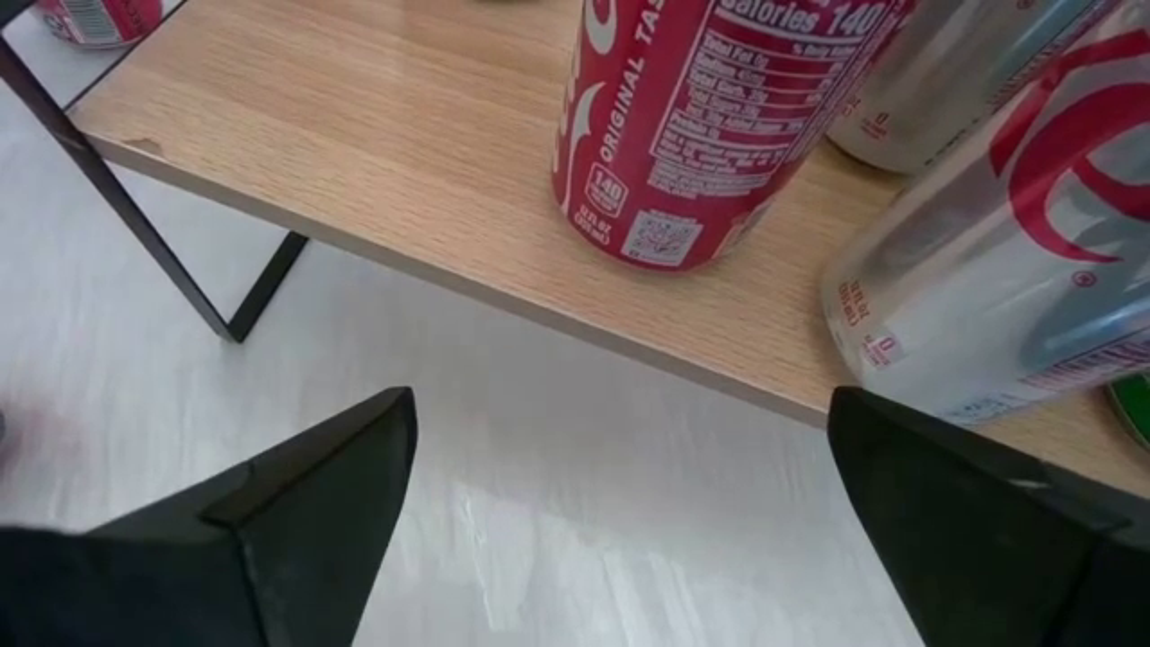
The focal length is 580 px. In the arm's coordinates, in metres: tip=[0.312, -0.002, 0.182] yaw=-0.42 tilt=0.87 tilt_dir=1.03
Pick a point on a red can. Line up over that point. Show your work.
Red can: pixel (712, 81)
Going straight down, the gripper lands at: (536, 553)
Offset right in the image ≈ 0.012 m
Offset up in the image ≈ 0.060 m
Image right, in the arm's axes = (cos(yaw), sin(yaw)) = (cos(-0.42), sin(-0.42)) = (0.913, -0.408)
Image up, in the arm's axes = (-sin(yaw), cos(yaw)) = (0.408, 0.913)
Move = offset right · image right + offset up · image up = 0.012 · (0.913, -0.408) + 0.060 · (0.408, 0.913) = (0.035, 0.050) m
Target = tip + move = (0.312, -0.002) + (0.035, 0.050) = (0.347, 0.048) m
Length of the move = √(0.035² + 0.050²) = 0.061 m
Already lined up (within 0.02 m)? 0.061 ≥ 0.02, so no
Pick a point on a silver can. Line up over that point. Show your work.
Silver can: pixel (976, 45)
Going straight down, the gripper lands at: (536, 553)
Offset right in the image ≈ 0.103 m
Offset up in the image ≈ 0.113 m
Image right, in the arm's axes = (cos(yaw), sin(yaw)) = (cos(-0.42), sin(-0.42)) = (0.913, -0.408)
Image up, in the arm's axes = (-sin(yaw), cos(yaw)) = (0.408, 0.913)
Move = offset right · image right + offset up · image up = 0.103 · (0.913, -0.408) + 0.113 · (0.408, 0.913) = (0.140, 0.061) m
Target = tip + move = (0.312, -0.002) + (0.140, 0.061) = (0.452, 0.059) m
Length of the move = √(0.140² + 0.061²) = 0.153 m
Already lined up (within 0.02 m)? 0.153 ≥ 0.02, so no
